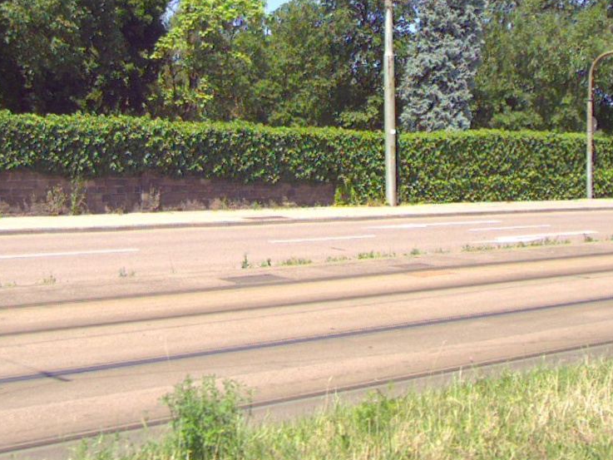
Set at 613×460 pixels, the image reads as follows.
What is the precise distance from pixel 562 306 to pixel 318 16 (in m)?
31.2

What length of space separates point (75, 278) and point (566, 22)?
29.8m

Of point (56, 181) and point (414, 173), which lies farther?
point (414, 173)

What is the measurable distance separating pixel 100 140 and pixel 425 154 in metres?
12.2

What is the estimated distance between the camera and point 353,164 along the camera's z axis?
86.5 feet

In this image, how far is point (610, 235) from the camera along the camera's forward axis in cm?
1807

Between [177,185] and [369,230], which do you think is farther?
[177,185]

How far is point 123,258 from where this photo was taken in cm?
1287

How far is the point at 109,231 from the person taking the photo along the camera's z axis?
1635 cm

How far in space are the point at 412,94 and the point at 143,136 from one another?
43.0 ft

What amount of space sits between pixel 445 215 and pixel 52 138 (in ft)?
34.3

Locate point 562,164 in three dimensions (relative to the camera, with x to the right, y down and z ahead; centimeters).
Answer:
(960, -252, 3323)

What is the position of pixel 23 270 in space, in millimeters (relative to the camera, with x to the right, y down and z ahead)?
(-4049, 588, 11406)

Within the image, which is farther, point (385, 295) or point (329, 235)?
point (329, 235)

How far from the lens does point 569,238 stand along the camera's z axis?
17.4 m

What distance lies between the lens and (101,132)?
20.5 meters

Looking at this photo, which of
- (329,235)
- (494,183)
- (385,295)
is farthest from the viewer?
(494,183)

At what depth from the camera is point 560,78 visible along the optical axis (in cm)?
4028

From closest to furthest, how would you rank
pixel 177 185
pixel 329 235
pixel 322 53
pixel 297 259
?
pixel 297 259 < pixel 329 235 < pixel 177 185 < pixel 322 53

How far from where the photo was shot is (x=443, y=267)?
486 inches

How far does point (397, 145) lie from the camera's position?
1087 inches

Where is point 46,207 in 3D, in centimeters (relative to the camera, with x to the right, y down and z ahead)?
(-658, -49, 2009)

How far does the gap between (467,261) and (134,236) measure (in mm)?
6285
